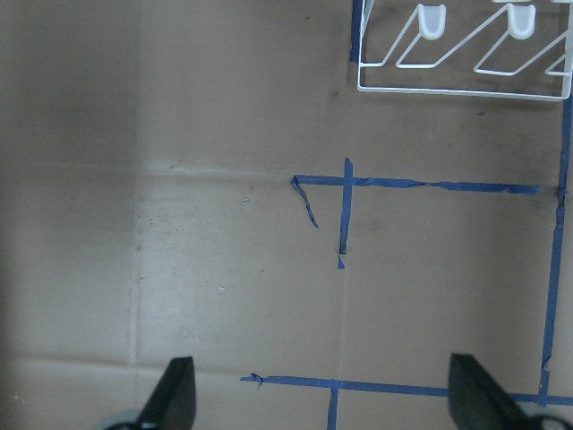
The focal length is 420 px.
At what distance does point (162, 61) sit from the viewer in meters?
0.487

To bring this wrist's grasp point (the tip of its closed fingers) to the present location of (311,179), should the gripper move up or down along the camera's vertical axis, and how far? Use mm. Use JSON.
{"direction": "up", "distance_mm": 99}

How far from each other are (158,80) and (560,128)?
0.459 m

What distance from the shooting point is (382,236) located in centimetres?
48.1

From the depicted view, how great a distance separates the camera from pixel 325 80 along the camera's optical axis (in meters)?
0.476

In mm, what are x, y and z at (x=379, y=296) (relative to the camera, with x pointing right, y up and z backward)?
(106, -94, -486)

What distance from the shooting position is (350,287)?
48.7cm

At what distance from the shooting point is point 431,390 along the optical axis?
19.13 inches

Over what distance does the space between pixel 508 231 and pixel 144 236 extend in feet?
1.391

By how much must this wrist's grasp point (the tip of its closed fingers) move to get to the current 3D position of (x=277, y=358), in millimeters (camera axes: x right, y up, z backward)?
(-24, -114, -338)

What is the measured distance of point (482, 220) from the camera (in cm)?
47.3

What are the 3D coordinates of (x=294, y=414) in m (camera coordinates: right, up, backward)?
(0.007, -0.240, -0.500)

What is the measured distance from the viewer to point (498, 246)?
1.552ft

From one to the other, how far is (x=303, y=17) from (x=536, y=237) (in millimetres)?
364

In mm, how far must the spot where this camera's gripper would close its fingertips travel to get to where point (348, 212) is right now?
333

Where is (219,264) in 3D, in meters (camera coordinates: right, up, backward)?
(-0.082, -0.059, -0.496)

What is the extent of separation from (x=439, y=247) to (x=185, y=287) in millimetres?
301

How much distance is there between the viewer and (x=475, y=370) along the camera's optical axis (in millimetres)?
130

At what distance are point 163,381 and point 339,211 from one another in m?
0.373

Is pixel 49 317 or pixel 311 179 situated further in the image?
pixel 49 317

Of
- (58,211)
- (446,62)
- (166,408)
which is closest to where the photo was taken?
(166,408)

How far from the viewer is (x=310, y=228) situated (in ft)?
1.596

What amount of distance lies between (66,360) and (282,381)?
10.63 inches

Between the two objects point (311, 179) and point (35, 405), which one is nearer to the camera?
point (311, 179)

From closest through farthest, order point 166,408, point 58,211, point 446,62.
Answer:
point 166,408 < point 446,62 < point 58,211

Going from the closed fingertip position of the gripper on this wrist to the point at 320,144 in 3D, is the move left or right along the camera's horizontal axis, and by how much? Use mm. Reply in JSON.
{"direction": "right", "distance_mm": 26}
